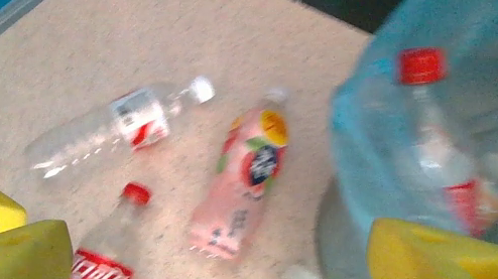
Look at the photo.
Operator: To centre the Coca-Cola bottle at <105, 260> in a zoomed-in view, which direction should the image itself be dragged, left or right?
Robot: right
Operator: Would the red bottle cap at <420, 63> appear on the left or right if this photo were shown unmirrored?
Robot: right
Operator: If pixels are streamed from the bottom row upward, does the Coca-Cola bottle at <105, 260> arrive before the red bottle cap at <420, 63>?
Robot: yes
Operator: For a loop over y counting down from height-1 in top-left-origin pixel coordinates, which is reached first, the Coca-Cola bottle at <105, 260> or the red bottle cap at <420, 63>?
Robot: the Coca-Cola bottle
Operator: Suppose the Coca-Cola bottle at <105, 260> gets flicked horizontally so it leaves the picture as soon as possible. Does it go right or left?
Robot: left
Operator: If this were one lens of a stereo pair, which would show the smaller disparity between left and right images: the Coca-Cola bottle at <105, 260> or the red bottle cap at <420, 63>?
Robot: the Coca-Cola bottle
